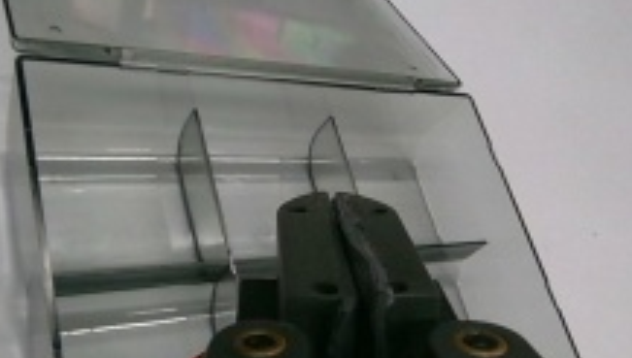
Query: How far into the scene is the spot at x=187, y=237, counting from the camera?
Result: 22.7 cm.
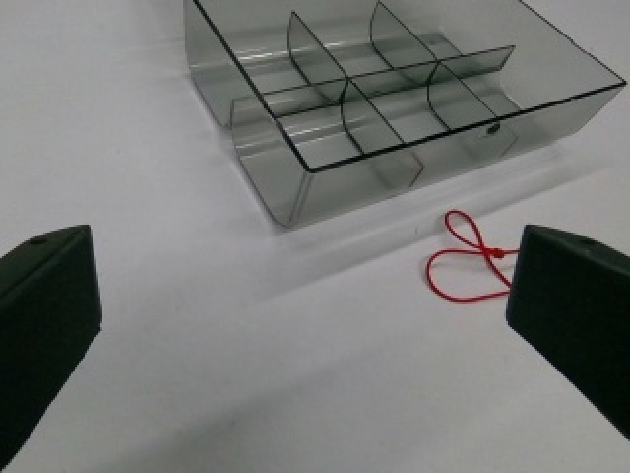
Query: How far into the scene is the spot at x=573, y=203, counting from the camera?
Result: 22.9 cm.
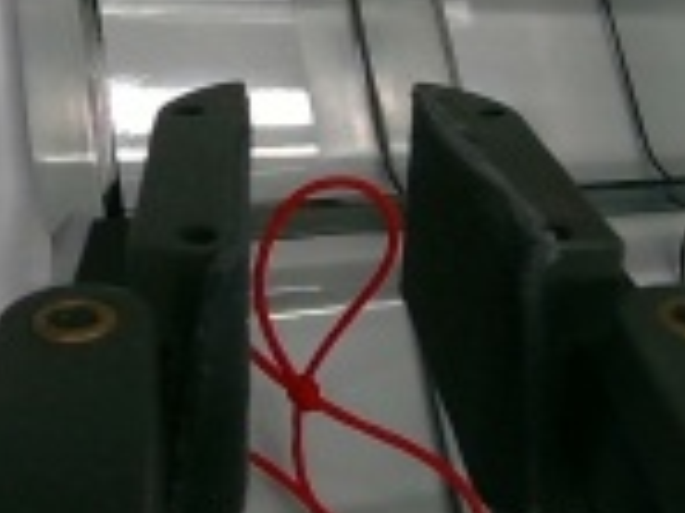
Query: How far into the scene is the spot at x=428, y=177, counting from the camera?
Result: 9.8 cm.
